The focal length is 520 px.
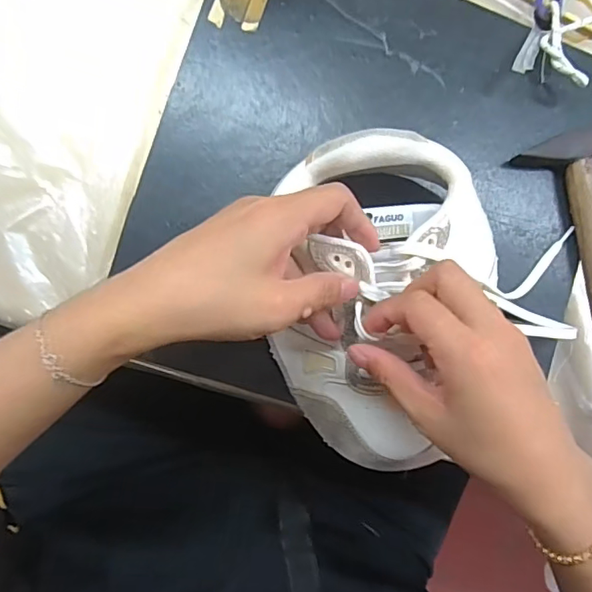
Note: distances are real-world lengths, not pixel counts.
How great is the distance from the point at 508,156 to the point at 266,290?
0.23 m

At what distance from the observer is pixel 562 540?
0.811 ft

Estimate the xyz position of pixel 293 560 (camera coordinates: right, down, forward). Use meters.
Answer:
(-0.001, 0.189, 0.367)

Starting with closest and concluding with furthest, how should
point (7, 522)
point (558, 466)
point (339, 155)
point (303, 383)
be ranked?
point (558, 466), point (339, 155), point (303, 383), point (7, 522)

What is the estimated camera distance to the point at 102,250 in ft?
1.16

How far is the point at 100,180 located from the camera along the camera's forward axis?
1.182ft

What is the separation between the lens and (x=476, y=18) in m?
0.36

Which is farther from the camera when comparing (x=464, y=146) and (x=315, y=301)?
(x=464, y=146)

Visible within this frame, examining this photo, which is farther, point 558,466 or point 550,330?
point 550,330

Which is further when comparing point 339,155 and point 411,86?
point 411,86

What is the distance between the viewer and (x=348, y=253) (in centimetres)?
28.7

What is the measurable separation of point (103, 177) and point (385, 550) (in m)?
0.40

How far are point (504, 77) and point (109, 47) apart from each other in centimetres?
27.5

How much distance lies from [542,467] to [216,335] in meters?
0.17

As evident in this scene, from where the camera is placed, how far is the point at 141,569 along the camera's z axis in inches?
14.51

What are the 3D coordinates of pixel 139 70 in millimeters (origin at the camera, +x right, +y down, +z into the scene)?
(-106, -154, 368)

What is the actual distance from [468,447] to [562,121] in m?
0.25

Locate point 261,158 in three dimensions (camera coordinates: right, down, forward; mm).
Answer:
(-22, -91, 351)

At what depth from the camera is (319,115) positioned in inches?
13.97

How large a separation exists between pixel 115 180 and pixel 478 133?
0.25 meters

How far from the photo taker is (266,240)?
0.24 meters

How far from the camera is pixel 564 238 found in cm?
35.9

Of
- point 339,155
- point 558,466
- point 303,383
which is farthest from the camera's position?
point 303,383
